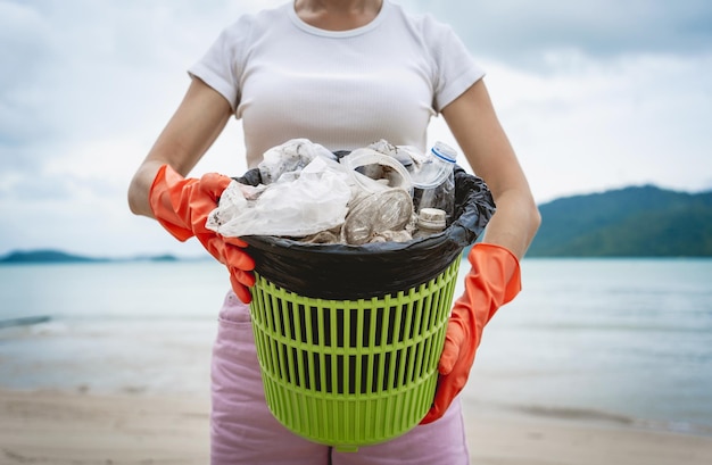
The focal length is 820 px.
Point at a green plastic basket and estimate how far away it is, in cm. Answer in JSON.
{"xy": [350, 358], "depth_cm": 95.5}
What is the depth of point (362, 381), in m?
0.974
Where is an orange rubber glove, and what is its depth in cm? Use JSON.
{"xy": [473, 318], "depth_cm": 112.0}
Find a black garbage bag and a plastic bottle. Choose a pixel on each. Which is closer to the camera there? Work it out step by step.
Black garbage bag: at (372, 257), depth: about 87.1 cm
Plastic bottle: at (436, 181), depth: about 105.5 cm
Depths: 87.1 < 105.5
Closer to the camera: black garbage bag
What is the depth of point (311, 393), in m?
0.990
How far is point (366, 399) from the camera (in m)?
0.985
